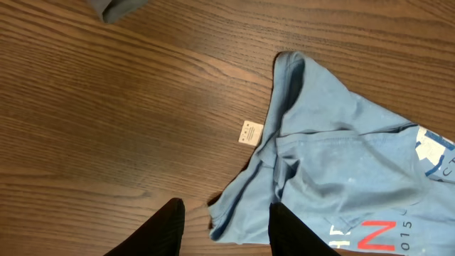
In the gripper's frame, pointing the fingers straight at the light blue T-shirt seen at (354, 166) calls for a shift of 163 mm right and 103 mm down.
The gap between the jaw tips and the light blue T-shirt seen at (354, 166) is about 260 mm.
